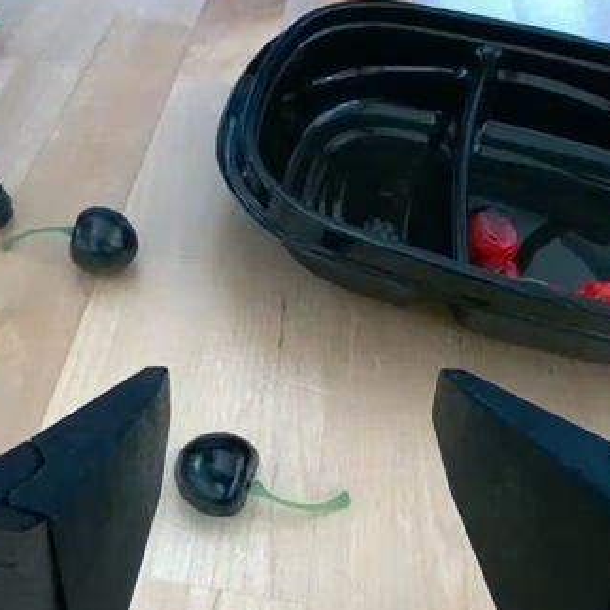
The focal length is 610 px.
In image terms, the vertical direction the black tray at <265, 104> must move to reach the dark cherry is down.
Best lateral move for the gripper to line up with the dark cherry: left.
